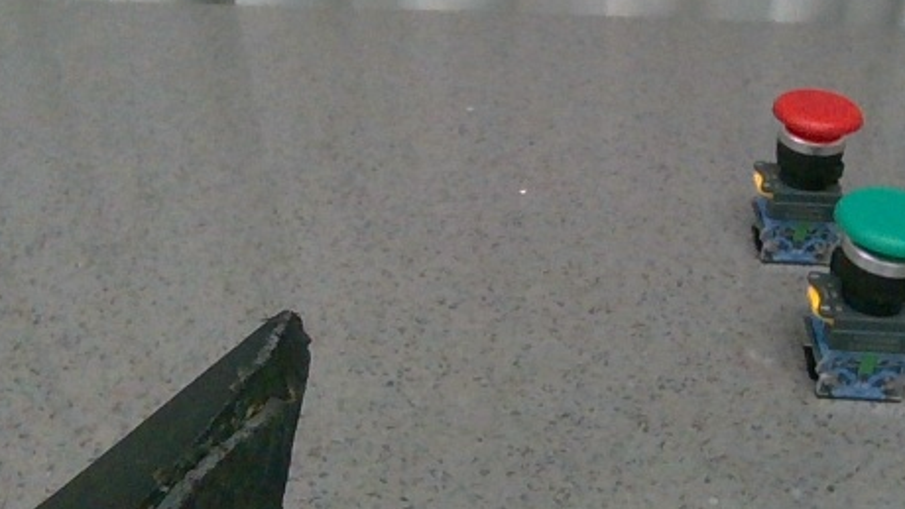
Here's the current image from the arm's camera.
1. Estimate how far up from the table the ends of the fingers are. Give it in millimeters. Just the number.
152
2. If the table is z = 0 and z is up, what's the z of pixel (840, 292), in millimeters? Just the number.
45
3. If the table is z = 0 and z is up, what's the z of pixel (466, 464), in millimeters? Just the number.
0
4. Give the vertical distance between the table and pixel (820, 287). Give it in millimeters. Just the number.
42
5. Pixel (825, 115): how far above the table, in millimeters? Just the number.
76
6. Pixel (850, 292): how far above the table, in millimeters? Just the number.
48
